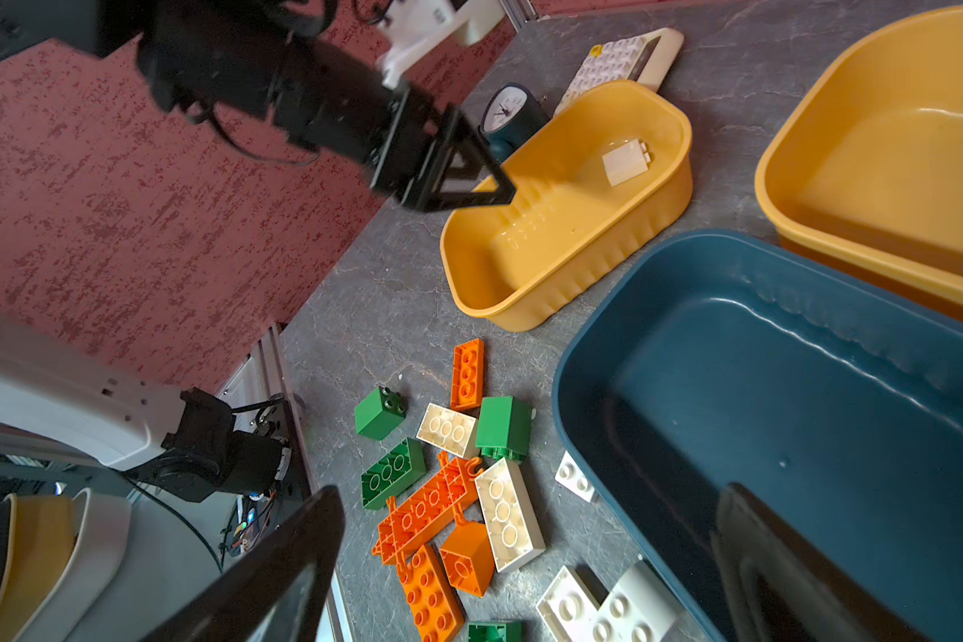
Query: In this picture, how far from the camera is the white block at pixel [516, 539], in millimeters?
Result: 268 mm
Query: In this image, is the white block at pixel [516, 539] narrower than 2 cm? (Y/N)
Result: N
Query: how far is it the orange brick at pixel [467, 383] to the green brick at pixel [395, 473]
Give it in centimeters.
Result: 10.4 cm
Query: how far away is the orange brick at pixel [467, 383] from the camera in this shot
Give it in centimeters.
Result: 37.3 cm
